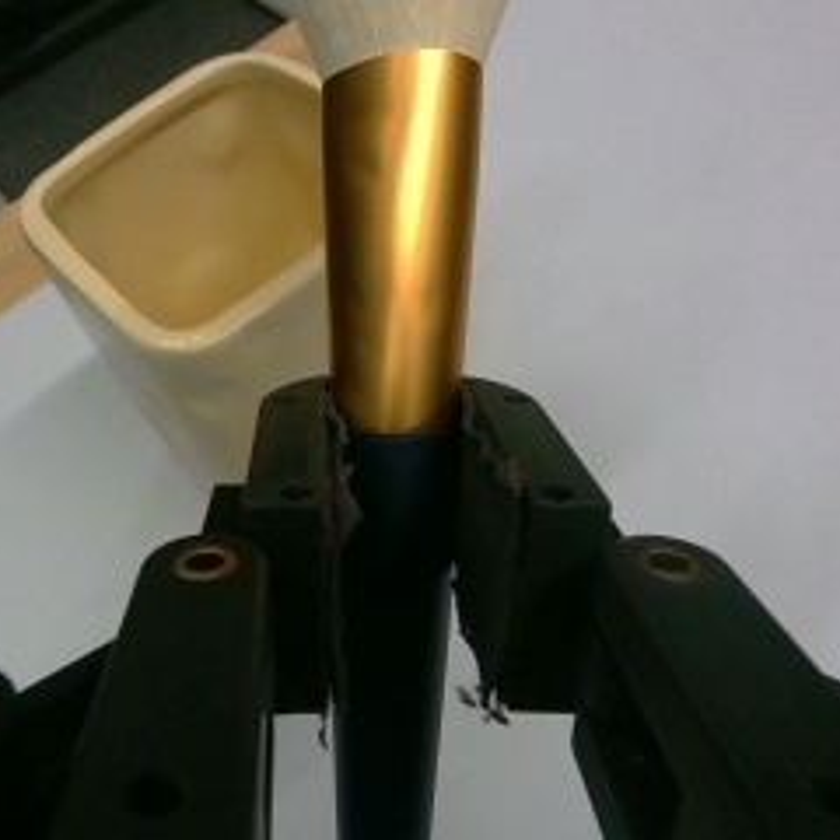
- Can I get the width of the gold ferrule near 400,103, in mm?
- 16 millimetres
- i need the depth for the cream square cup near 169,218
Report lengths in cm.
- 22.1 centimetres
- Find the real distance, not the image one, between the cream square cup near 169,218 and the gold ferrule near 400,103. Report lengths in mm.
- 153 millimetres
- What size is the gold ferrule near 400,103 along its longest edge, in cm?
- 4.1 centimetres
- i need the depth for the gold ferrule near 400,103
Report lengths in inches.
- 3.1 inches
